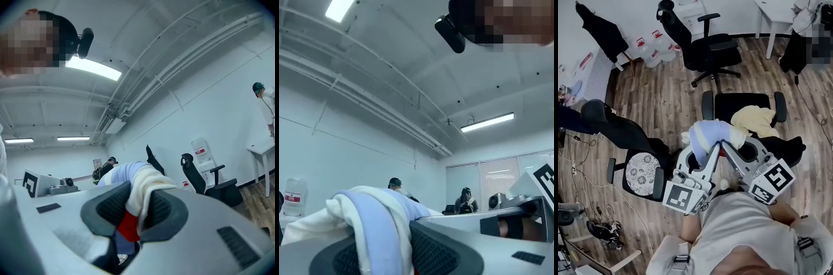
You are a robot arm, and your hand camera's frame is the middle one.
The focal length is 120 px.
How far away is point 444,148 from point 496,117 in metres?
1.551

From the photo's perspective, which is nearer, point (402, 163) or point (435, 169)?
point (402, 163)

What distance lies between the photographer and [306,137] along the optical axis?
1300 millimetres

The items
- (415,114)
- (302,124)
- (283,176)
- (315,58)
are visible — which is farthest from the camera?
(415,114)

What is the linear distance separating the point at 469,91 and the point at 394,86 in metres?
1.771

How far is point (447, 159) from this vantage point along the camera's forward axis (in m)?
4.006

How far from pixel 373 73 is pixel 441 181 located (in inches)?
133.70

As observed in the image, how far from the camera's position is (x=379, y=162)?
2234 mm

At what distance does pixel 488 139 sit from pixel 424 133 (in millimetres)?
2035

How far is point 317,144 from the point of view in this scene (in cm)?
140.7

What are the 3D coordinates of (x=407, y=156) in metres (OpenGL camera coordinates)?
(-0.228, -0.467, -2.940)

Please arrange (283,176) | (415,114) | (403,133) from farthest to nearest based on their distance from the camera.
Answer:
(415,114)
(403,133)
(283,176)

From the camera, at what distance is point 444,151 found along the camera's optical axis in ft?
12.170

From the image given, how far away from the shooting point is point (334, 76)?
4.538ft

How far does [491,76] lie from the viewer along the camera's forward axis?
2.504m

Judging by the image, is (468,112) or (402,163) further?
(468,112)

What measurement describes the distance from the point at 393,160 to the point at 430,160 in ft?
5.057

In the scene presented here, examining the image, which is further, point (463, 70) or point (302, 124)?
point (463, 70)

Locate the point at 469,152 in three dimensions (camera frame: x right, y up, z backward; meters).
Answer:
(1.604, -0.401, -3.684)

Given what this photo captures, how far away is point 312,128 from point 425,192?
9.804 ft

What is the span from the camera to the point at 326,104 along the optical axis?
1717 millimetres

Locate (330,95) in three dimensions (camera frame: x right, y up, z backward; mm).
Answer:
(-1460, 809, -1806)

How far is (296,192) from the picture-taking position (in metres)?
0.855
